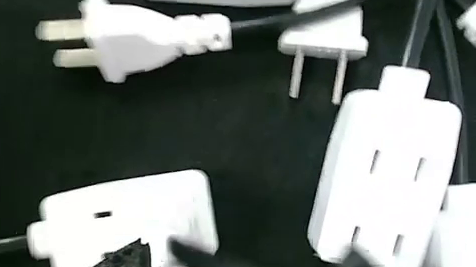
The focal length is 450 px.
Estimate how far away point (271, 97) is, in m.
0.142
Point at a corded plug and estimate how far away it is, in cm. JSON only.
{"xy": [138, 40], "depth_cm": 12.6}
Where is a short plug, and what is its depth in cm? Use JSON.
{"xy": [325, 40], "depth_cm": 13.1}
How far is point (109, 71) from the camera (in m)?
0.135
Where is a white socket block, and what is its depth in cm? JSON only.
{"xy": [123, 218], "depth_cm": 13.5}
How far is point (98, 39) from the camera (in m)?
0.125
